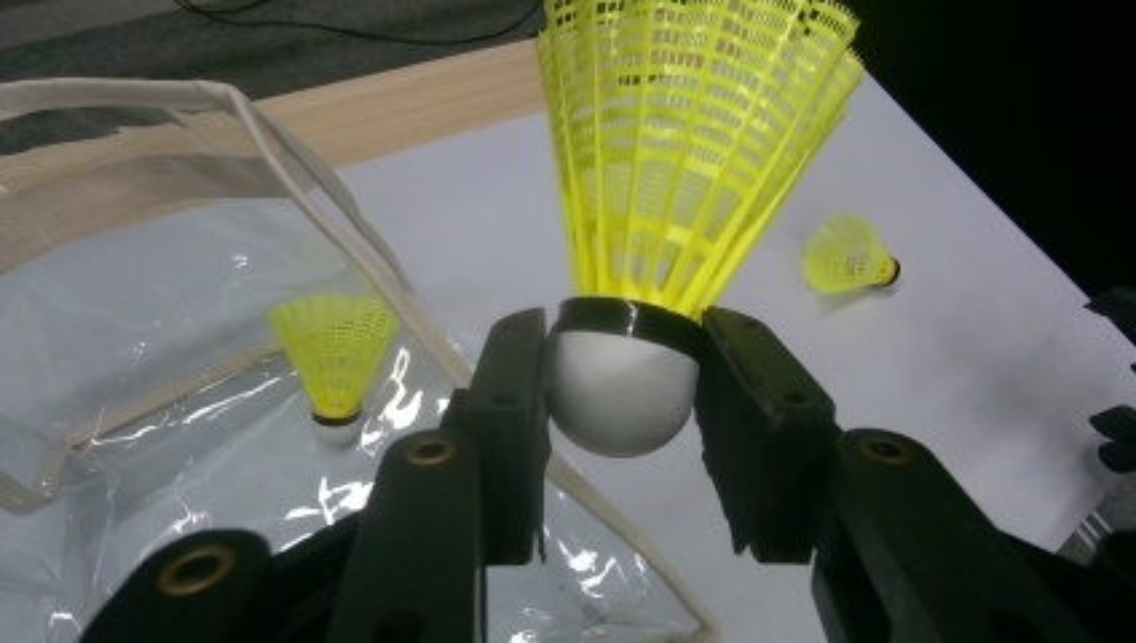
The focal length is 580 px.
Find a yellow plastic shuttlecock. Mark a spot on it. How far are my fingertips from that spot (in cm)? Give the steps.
Where the fingertips would meet: at (617, 360), depth ≈ 11.4 cm
Yellow plastic shuttlecock: at (850, 261), depth ≈ 47.4 cm
Forward = object depth - fingertip depth = 47.4 - 11.4 = 36.0 cm
Right of the fingertips ≈ 22.1 cm
Down from the fingertips ≈ -5.7 cm
Distance = √(forward² + right² + down²) = √(36.0² + 22.1² + (-5.7)²) = 42.6 cm
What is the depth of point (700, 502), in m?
0.377
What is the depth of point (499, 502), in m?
0.077
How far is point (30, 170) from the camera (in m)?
0.225
